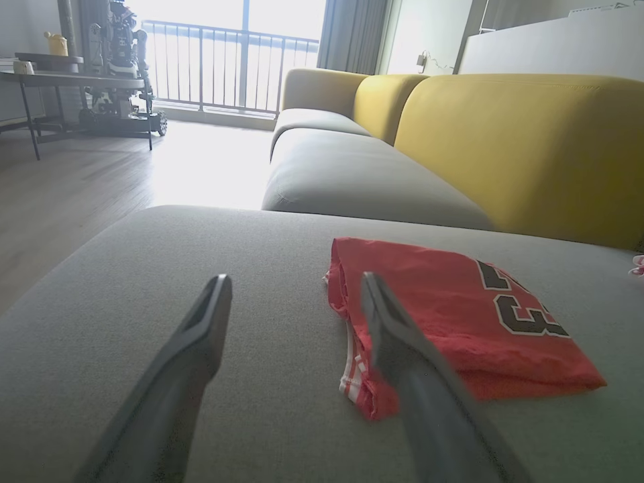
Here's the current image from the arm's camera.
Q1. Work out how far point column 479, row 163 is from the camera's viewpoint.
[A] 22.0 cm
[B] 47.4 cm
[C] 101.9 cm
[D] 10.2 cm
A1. [C] 101.9 cm

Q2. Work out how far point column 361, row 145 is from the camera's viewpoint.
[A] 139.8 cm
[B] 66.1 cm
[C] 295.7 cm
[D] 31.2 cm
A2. [A] 139.8 cm

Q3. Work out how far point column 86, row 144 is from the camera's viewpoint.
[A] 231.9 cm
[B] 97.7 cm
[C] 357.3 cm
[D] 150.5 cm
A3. [A] 231.9 cm

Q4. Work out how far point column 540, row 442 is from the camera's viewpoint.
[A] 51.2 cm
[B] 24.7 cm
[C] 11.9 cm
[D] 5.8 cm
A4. [B] 24.7 cm

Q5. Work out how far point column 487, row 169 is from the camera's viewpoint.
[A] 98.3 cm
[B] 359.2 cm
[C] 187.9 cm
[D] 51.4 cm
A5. [A] 98.3 cm

